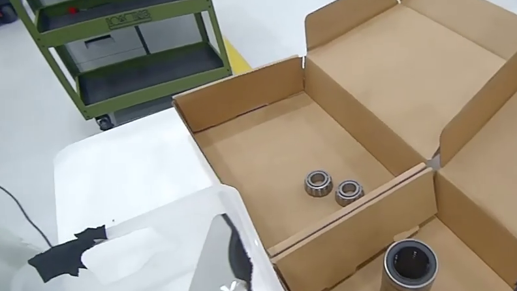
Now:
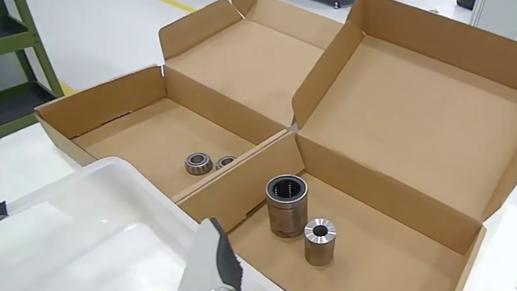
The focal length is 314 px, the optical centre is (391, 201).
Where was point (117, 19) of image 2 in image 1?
out of view
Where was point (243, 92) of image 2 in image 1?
[383, 102]
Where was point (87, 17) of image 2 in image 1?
out of view
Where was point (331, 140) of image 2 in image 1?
[481, 193]
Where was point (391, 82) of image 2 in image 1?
out of view
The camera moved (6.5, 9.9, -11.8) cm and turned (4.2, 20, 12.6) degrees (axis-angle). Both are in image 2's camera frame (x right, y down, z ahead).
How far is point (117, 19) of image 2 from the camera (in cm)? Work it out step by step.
Same point in image 1: out of view, so can't triangulate
Depth ≈ 222.5 cm
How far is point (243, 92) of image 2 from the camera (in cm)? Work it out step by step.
Same point in image 1: (383, 102)
Lens distortion: small
Without the rotation = (383, 102) rotated by (-4.2, -20, -12.6) degrees = (249, 137)
Disparity in y = 137 - 92 = 45 px
Pixels from centre = 137 - 201 = -64 px
Depth = (focal length × move down - pixels from centre × move ahead) / disparity = (314 × 9.9 - (-64) × (-11.8)) / 45 = (3108.6 - 755.2) / 45 = 2353.4 / 45 = 52.3 cm
